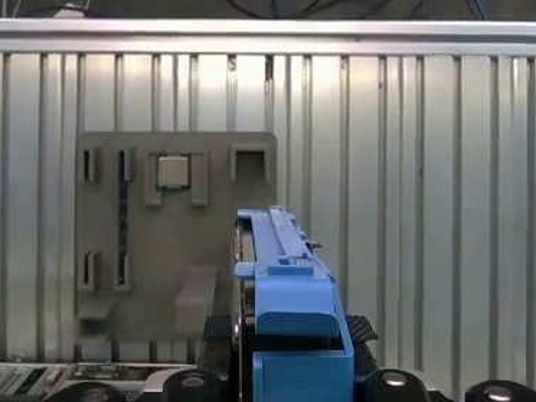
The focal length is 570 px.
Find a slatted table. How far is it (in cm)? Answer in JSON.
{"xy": [480, 202], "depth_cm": 60.4}
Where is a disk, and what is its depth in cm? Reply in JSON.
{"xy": [287, 294], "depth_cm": 12.9}
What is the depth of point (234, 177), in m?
0.56
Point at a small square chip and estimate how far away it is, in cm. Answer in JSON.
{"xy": [170, 173], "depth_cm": 58.6}
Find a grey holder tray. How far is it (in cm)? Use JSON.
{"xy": [176, 231], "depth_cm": 59.4}
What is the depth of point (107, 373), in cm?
56.2
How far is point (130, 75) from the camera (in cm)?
60.7
